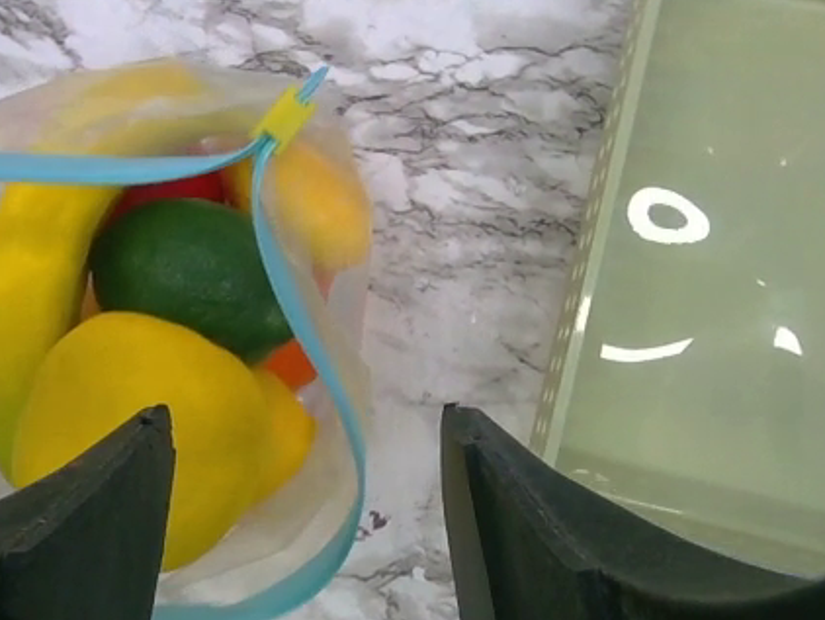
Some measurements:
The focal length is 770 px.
Could you tell me how far to the left or right the pale green slotted plastic basket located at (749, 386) is from the fingers in millimetres?
209 mm right
Is the target, the bag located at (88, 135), left or right of where the fingers are?
left
How far should I advance the hand so its fingertips are level with the bag in millimetres?
roughly 122 mm
Distance the end effector must still advance to come level with the pale green slotted plastic basket in millimetres?
roughly 139 mm
